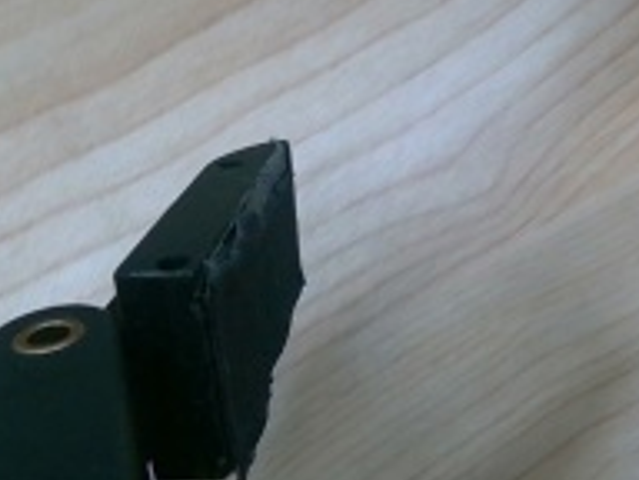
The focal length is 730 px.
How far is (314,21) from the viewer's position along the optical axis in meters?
0.142

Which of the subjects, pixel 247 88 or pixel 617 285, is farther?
pixel 247 88

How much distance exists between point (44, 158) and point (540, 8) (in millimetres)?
97

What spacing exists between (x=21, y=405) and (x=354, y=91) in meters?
0.086

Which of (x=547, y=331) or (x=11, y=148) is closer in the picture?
(x=547, y=331)

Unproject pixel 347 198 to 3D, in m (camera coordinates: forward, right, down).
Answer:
(0.126, 0.005, -0.007)

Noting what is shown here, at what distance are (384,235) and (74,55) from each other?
2.70 inches

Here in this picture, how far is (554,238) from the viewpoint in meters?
0.119

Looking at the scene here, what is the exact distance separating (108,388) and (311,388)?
0.050m

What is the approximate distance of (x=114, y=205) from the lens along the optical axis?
0.423ft

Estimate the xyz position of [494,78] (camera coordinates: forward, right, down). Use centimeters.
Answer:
(13.3, 3.3, -3.1)

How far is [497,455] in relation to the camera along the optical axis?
0.347ft

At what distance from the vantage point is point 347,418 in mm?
111

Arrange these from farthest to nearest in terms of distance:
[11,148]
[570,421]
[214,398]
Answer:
[11,148] > [570,421] > [214,398]

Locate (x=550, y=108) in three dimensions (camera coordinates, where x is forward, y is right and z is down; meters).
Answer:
(0.130, 0.043, -0.025)

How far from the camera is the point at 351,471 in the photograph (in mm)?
107

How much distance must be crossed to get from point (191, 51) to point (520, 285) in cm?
7.6

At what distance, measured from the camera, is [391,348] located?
0.375ft

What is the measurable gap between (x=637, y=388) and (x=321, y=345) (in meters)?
0.050

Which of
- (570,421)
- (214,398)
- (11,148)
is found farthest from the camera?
(11,148)

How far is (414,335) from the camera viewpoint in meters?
0.115

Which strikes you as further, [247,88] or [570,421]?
[247,88]

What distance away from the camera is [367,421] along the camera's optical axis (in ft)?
0.360
